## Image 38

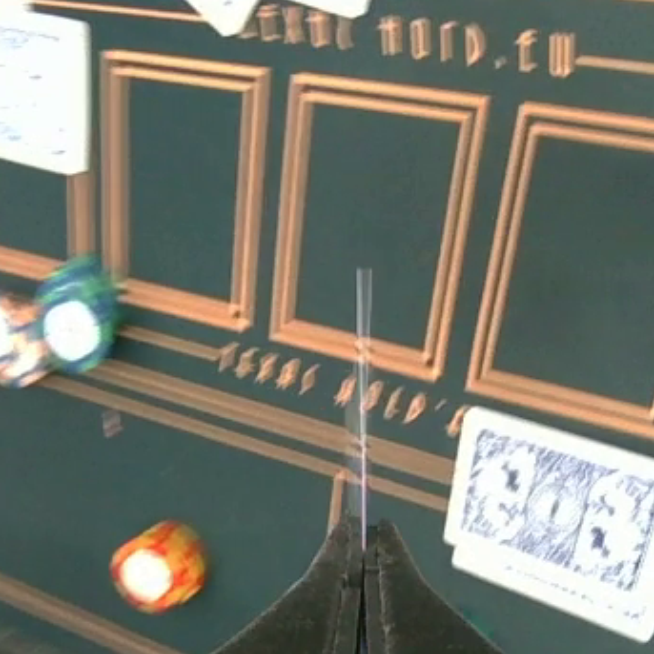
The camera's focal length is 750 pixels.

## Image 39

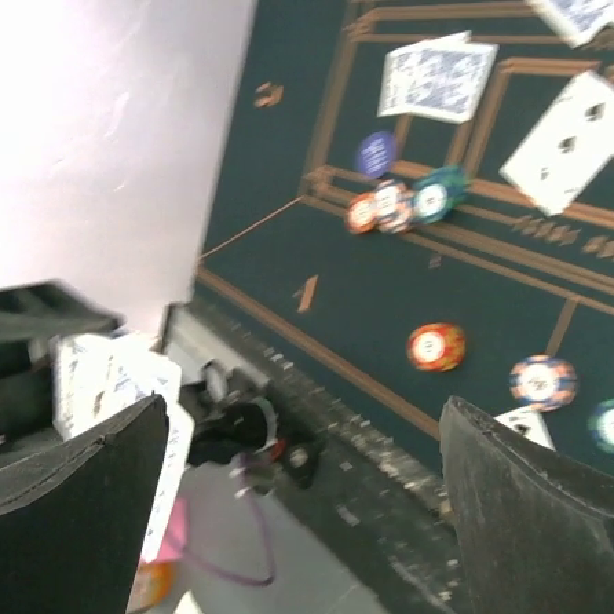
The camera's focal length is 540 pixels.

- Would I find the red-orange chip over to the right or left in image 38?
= left
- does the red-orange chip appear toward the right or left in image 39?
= right
